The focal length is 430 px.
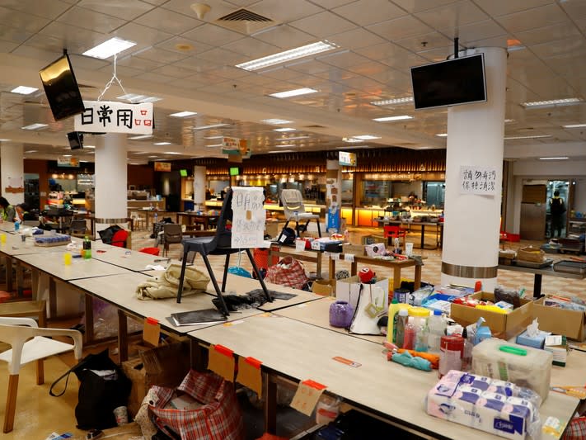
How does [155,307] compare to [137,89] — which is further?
[137,89]

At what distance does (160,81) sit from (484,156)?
196 inches

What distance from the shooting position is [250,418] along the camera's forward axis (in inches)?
122

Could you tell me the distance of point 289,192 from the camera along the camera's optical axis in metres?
7.77

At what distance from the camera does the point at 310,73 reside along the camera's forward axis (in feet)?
20.7

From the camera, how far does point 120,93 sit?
7.24 metres

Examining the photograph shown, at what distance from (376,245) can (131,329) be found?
11.3 ft

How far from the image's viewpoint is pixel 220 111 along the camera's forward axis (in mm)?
8697

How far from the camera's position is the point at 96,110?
17.6 feet

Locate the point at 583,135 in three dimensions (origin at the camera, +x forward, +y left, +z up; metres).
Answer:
(12.13, -8.13, 2.35)

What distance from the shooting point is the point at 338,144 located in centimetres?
1655

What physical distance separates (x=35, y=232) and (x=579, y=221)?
54.1 ft

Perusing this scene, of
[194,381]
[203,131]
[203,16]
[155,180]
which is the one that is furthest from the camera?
[155,180]

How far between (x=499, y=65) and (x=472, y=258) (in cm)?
229

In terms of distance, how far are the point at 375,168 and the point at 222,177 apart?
10.4m

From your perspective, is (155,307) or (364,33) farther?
(364,33)

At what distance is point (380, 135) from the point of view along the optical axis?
12.1m

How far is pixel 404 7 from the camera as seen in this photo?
13.3 feet

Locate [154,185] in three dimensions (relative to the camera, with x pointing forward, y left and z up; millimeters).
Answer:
(31029, 10005, 2499)

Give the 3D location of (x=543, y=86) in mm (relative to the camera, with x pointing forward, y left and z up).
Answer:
(6741, -3895, 2076)

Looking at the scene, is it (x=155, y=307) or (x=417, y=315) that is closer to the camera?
(x=417, y=315)

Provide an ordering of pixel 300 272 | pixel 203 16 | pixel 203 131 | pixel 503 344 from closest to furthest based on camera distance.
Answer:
pixel 503 344 → pixel 203 16 → pixel 300 272 → pixel 203 131

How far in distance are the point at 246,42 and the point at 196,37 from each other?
0.58 meters
